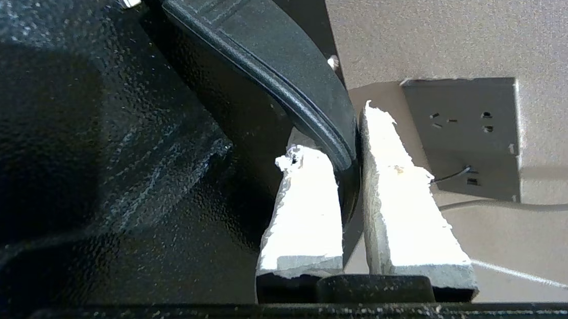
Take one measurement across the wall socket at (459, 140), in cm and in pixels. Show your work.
True span ≈ 8.9 cm
Edge pixels: (422, 142), (518, 139)
Span in pixels = sqrt((518 - 422)^2 + (142 - 139)^2) = 96 px
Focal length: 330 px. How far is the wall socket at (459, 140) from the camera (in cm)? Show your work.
Distance = focal length * true span / span in pixels = 330 * 8.9 / 96 = 30.6 cm
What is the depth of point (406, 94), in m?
0.306
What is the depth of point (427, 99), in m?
0.299
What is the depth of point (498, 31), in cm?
22.7
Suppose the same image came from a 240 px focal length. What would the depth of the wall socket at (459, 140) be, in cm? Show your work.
Distance = focal length * true span / span in pixels = 240 * 8.9 / 96 = 22.2 cm
